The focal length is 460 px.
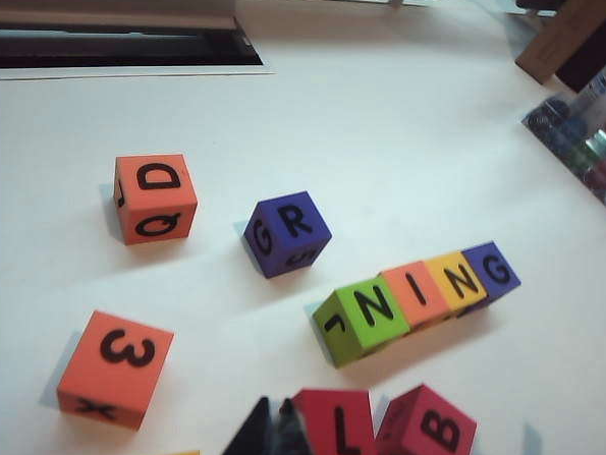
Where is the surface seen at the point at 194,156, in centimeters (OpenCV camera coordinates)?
(-10.6, -7.0, 45.6)

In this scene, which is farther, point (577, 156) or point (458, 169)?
point (577, 156)

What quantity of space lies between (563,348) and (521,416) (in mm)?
111

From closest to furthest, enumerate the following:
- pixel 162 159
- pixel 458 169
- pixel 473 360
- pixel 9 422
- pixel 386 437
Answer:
pixel 9 422 < pixel 386 437 < pixel 162 159 < pixel 473 360 < pixel 458 169

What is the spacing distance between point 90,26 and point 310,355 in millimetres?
416

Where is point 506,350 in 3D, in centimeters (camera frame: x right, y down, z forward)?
(20.5, 12.4, 46.0)

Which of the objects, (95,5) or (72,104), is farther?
(95,5)

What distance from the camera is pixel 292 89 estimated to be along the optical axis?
56.7 centimetres

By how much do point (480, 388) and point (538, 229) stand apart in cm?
26.1

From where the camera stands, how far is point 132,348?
0.947 ft

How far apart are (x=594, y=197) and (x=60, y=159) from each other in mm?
697

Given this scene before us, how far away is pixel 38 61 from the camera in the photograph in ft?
1.485

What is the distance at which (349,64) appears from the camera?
64.2 cm

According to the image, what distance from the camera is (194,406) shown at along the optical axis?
1.086ft

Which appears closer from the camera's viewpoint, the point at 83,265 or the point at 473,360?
the point at 83,265

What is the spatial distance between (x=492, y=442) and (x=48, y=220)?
0.412m

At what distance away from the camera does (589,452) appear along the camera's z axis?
1.403 feet

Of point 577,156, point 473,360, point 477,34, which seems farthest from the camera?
point 477,34

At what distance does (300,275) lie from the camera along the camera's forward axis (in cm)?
42.3

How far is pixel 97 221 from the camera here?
0.383 m

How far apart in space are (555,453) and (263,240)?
0.329 m

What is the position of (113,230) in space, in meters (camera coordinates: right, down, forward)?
(-0.154, 0.003, 0.384)

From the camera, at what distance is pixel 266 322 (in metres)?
0.386
